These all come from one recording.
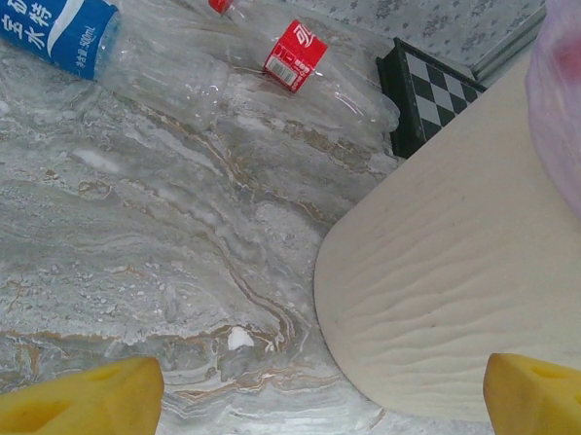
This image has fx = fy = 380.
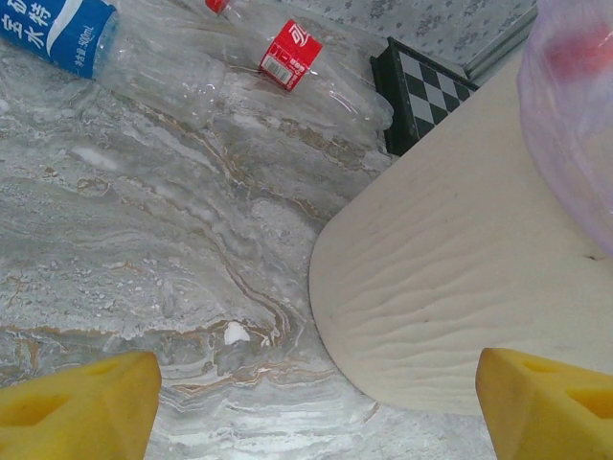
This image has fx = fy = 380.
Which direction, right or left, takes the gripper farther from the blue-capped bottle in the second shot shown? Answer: right
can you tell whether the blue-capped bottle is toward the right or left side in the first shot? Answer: left
